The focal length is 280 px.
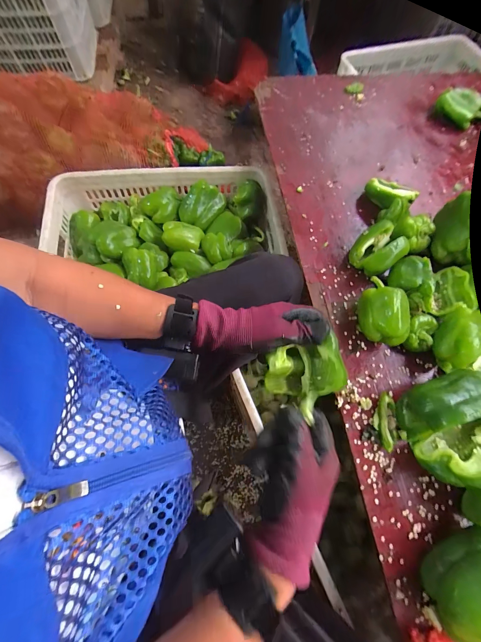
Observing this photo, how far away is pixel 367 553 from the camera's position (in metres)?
0.546

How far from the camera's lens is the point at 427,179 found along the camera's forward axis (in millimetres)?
628

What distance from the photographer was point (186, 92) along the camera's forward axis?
3.886 feet

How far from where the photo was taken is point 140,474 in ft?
0.615

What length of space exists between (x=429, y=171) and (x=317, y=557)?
80.2cm

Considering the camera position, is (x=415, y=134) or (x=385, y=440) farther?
(x=415, y=134)

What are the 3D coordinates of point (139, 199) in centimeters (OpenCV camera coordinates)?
(-26.2, -31.5, 71.4)

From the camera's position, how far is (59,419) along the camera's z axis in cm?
16.3

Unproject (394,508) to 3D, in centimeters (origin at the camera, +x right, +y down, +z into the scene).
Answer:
(21.0, 25.4, 37.4)

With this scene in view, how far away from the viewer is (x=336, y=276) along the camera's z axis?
1.669 feet

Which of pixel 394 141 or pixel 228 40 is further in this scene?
pixel 228 40

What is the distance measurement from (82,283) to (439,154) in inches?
32.57

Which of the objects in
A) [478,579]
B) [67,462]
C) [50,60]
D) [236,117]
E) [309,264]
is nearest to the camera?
[67,462]

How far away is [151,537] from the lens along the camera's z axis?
186mm

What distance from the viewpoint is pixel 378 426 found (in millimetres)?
405

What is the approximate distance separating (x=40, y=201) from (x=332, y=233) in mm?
827

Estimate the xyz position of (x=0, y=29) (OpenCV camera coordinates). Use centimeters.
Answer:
(-74.2, -90.0, 85.2)

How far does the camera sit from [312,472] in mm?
258

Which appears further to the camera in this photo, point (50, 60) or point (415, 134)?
point (50, 60)

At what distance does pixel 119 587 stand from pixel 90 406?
11.1 centimetres

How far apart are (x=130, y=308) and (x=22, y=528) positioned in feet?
0.680

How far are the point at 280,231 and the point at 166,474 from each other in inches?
25.59

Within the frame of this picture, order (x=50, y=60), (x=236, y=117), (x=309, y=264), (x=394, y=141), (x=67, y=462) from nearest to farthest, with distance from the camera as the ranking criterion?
(x=67, y=462)
(x=309, y=264)
(x=394, y=141)
(x=50, y=60)
(x=236, y=117)
